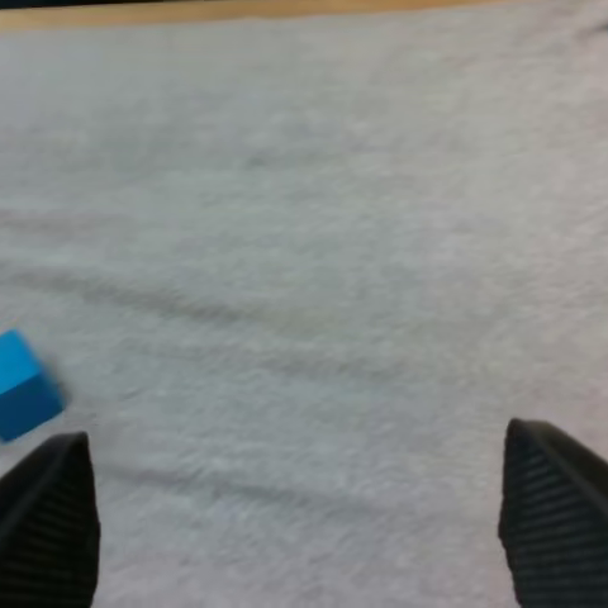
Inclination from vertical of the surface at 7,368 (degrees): 88
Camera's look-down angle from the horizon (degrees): 50
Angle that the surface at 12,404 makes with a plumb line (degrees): 3
